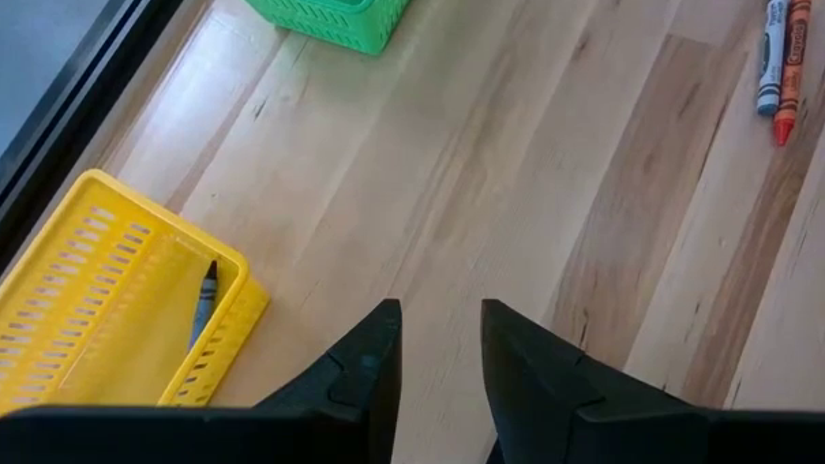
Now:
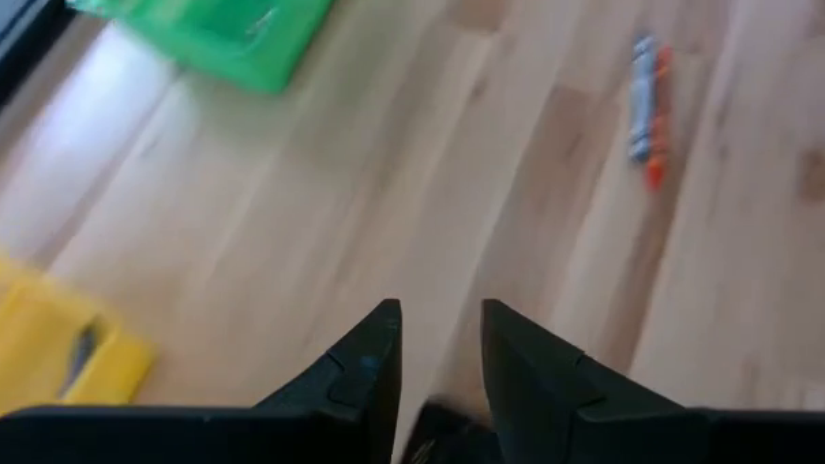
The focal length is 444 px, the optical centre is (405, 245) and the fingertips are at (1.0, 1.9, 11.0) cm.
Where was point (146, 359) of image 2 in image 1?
[264, 301]
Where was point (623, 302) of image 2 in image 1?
[741, 267]
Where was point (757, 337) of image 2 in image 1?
out of view
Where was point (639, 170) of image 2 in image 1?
[765, 124]
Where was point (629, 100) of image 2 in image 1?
[757, 47]
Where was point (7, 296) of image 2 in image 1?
[145, 237]
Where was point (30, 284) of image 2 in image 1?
[167, 224]
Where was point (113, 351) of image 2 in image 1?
[239, 290]
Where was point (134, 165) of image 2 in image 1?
[246, 124]
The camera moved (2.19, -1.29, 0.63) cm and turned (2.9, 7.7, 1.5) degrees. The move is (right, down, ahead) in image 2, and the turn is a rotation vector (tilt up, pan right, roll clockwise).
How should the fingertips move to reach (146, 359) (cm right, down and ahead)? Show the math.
In image 1: (264, 301)
Lens distortion: small
Without the rotation = (264, 301) rotated by (-2.9, -7.7, -1.5) degrees = (195, 332)
Parallax in x = 195 - 146 = 49 px
Pixels from centre = 195 - 405 = -210 px
Depth = (focal length * move right - pixels from centre * move ahead) / parallax = (444 * 2.19 - (-210) * 0.63) / 49 = (972.36 - (-132.3)) / 49 = 1104.66 / 49 = 22.5 cm
Right of the camera = (x - centre x) * depth / focal length = (146 - 405) * 22.5 / 444 = -13.1 cm
Down from the camera = (y - centre y) * depth / focal length = (359 - 245) * 22.5 / 444 = 5.8 cm
From the fingertips = (right, down, depth) - fingertips = (-13.1, 5.8, 22.5) - (1.0, 1.9, 11.0) = (-14.1, 3.9, 11.5) cm
If I closed now, would that point be between the fingertips? no
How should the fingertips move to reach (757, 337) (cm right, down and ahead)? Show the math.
In image 1: out of view, so can't triangulate
Depth by eye ≈ 22.0 cm
Right of the camera ≈ 17.8 cm
Down from the camera ≈ 4.6 cm
From the fingertips = (right, down, depth) - fingertips = (17.8, 4.6, 22.0) - (1.0, 1.9, 11.0) = (16.8, 2.7, 11.0) cm
If I closed now, would that point be between the fingertips? no
